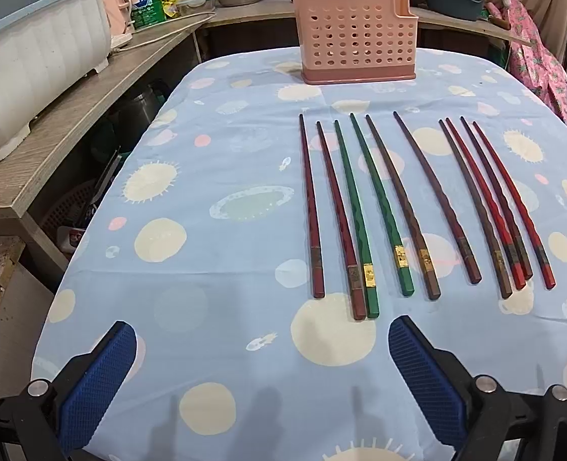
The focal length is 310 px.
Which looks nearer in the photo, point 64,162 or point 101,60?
point 101,60

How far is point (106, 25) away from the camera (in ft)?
1.34

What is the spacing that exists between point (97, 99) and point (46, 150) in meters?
0.12

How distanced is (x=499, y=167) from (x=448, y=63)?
1.103 feet

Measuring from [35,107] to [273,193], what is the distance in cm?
37.5

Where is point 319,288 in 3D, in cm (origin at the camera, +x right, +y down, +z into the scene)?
(2.5, 3.9, 20.9)

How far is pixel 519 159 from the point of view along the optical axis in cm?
28.2

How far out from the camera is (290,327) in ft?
0.64

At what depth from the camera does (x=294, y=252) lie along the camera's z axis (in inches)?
9.18

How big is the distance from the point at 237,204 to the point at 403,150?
17.9 centimetres

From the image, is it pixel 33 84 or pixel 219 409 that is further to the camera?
pixel 33 84

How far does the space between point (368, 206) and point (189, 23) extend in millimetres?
703

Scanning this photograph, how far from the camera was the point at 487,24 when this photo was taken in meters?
0.74

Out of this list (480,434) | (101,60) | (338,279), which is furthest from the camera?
(101,60)

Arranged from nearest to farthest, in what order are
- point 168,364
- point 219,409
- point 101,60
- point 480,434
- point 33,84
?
1. point 480,434
2. point 219,409
3. point 168,364
4. point 33,84
5. point 101,60

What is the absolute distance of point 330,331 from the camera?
0.19m

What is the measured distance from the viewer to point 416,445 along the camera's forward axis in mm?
134

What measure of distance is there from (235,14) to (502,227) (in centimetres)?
90.3

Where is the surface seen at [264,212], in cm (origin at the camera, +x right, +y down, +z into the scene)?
(-1.6, -1.5, 26.2)

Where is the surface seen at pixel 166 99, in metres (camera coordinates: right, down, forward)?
(-0.329, -0.377, 0.783)

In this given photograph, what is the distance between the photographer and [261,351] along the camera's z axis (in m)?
0.18

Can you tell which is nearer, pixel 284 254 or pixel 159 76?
pixel 284 254

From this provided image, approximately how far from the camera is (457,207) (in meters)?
0.25
